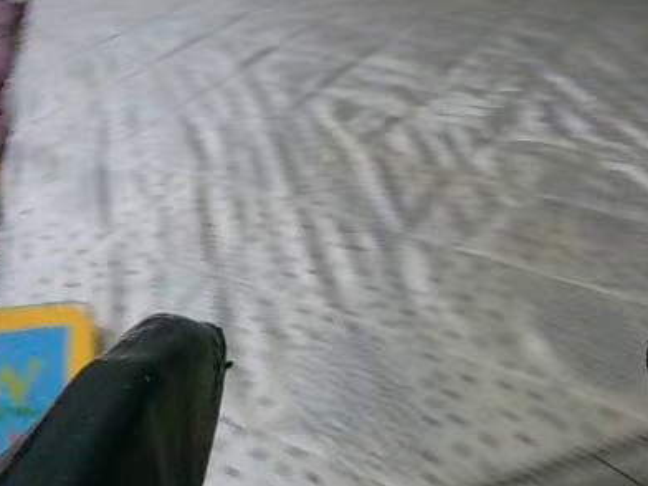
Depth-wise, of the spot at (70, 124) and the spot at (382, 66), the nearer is the spot at (70, 124).
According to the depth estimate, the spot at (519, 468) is 32.1 centimetres from the camera.
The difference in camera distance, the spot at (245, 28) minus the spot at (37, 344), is 45.3 centimetres.
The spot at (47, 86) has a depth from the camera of 69.5 centimetres.
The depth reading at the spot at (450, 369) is 37.5 centimetres.
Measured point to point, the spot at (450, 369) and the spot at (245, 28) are 57.5 centimetres apart.
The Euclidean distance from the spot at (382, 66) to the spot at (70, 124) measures 31.7 centimetres.
